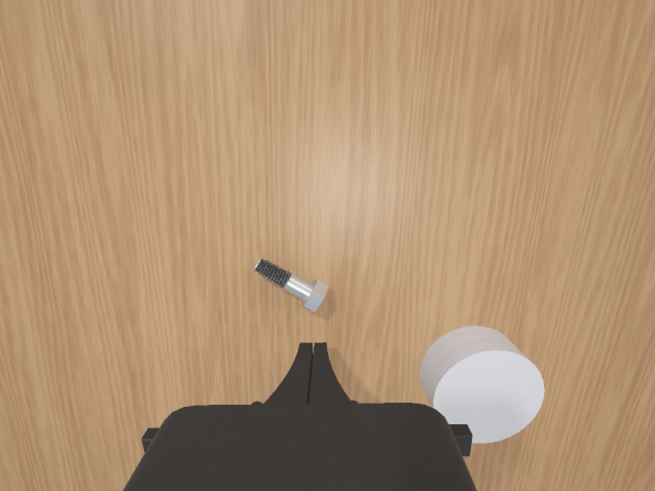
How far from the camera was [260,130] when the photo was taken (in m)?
0.163

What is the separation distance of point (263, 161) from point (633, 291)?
0.217 metres

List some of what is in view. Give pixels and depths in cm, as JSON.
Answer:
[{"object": "cylinder", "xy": [481, 382], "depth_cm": 17.6}, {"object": "bolt", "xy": [294, 285], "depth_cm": 17.2}]

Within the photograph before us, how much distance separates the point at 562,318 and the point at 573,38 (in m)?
0.145

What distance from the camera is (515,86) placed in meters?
0.160

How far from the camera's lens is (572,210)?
0.178 metres

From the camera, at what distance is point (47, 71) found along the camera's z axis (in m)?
0.154

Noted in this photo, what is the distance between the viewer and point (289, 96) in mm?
159

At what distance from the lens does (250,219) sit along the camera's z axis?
175 millimetres

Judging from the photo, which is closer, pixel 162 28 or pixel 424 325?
pixel 162 28

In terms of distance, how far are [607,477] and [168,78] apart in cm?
36.0

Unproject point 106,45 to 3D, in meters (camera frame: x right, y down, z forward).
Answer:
(-0.100, -0.090, 0.152)

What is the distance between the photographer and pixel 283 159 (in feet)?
0.549

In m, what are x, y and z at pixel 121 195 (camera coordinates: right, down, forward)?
(-0.104, -0.025, 0.170)

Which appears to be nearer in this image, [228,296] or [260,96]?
[260,96]

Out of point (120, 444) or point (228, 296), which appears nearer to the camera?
point (228, 296)

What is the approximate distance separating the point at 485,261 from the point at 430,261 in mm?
31

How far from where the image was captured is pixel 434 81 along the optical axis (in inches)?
6.26
